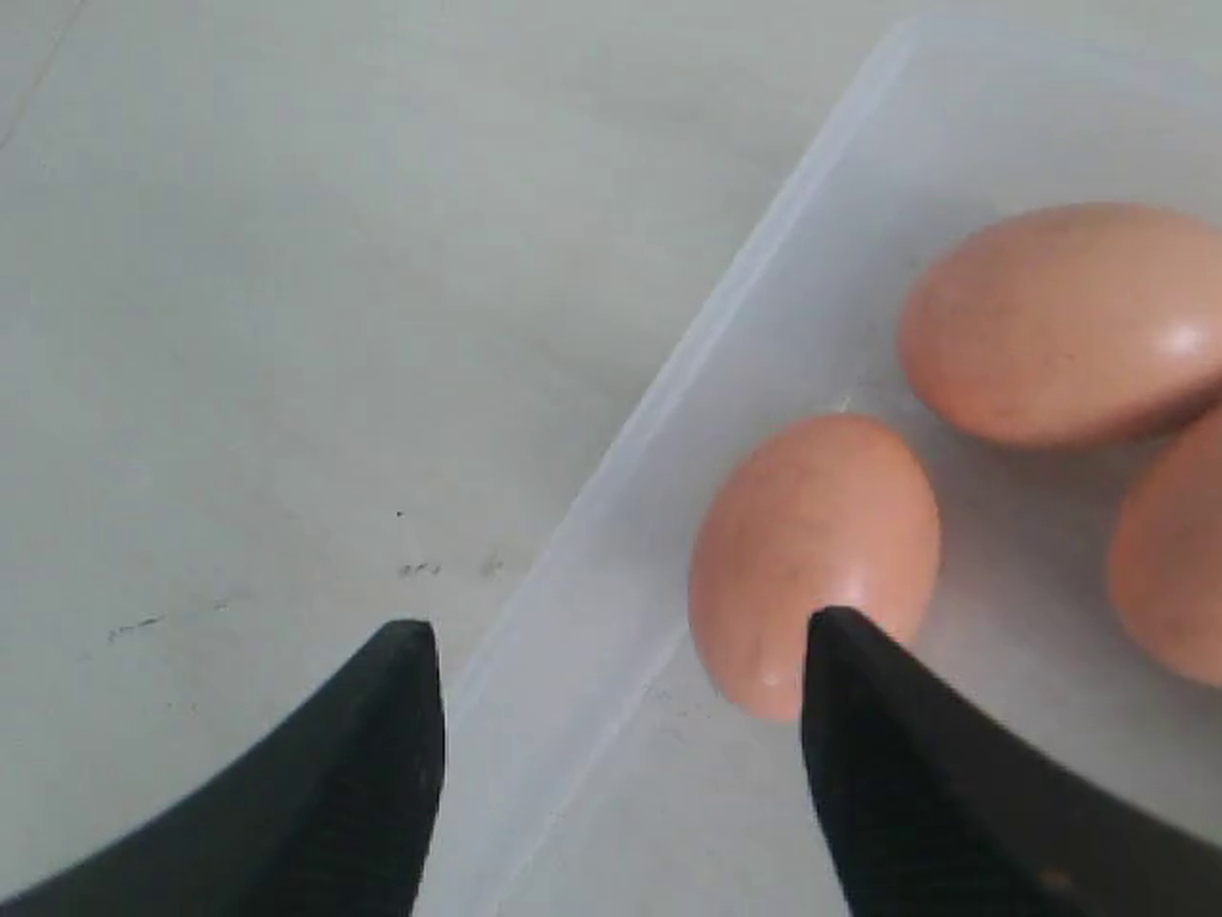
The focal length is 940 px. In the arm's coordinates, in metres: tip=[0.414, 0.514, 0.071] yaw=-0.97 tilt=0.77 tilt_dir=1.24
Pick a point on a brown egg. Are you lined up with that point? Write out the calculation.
Brown egg: pixel (820, 562)
Spot straight below the gripper: (757, 678)
Gap right in the picture ~ 0.013 m
Gap up in the picture ~ 0.019 m
Picture right, in the arm's axes = (cos(yaw), sin(yaw)) = (cos(-0.97), sin(-0.97)) = (0.565, -0.825)
Picture up, in the arm's axes = (-sin(yaw), cos(yaw)) = (0.825, 0.565)
Move = gap right * picture right + gap up * picture up = 0.013 * (0.565, -0.825) + 0.019 * (0.825, 0.565) = (0.023, 0.000) m
Goal = tip + move = (0.414, 0.514) + (0.023, 0.000) = (0.437, 0.514) m
Distance to move = sqrt(0.023**2 + 0.000**2) = 0.023 m
Lined up (within 0.02 m)? 0.023 >= 0.02, so no
